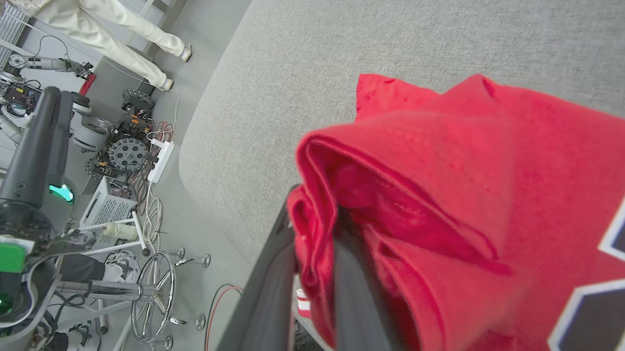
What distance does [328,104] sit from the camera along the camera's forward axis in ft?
0.837

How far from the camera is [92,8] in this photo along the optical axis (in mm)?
1613

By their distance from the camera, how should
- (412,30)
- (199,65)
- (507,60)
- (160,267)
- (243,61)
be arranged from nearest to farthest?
(507,60)
(412,30)
(243,61)
(160,267)
(199,65)

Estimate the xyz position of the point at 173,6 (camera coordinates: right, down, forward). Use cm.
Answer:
(-140.4, -170.6, 262.1)

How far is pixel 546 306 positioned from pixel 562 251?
26 millimetres

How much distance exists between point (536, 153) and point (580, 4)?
0.343ft

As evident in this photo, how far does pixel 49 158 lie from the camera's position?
188mm

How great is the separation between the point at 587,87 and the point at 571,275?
95 millimetres

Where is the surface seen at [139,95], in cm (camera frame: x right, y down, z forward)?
(-150.1, -69.7, 228.0)

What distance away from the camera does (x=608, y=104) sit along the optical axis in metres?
0.130

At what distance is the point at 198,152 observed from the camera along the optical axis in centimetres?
42.1

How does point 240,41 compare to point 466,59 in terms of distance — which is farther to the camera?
point 240,41

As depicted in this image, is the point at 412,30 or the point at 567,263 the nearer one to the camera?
the point at 567,263

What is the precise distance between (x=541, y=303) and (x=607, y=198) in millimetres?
53

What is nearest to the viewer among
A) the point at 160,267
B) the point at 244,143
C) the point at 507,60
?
the point at 507,60

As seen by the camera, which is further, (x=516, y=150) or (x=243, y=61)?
(x=243, y=61)

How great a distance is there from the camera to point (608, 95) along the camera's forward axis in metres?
0.131

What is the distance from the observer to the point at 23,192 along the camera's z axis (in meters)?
0.176

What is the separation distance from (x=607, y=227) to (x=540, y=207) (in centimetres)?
2.6

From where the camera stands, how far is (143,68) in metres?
2.034

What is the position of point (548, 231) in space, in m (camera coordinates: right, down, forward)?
(0.106, 0.025, 0.123)

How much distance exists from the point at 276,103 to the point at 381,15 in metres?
0.140

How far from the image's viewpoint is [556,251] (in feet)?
0.399
